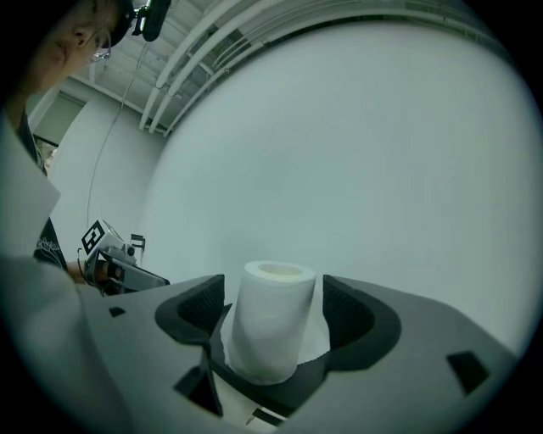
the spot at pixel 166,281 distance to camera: 15 centimeters
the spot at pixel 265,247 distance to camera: 18 centimeters
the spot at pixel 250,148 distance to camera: 26 centimeters
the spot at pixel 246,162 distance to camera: 26 centimeters
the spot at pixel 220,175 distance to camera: 30 centimeters
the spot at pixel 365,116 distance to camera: 14 centimeters
